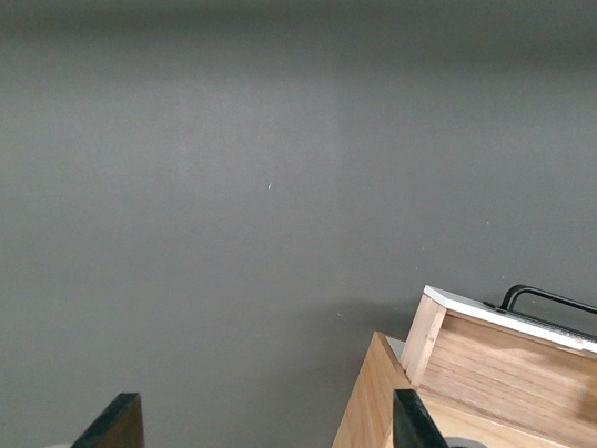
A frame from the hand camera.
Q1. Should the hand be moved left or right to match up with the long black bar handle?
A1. right

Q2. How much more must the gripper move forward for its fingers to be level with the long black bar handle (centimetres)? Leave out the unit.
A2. 29.9

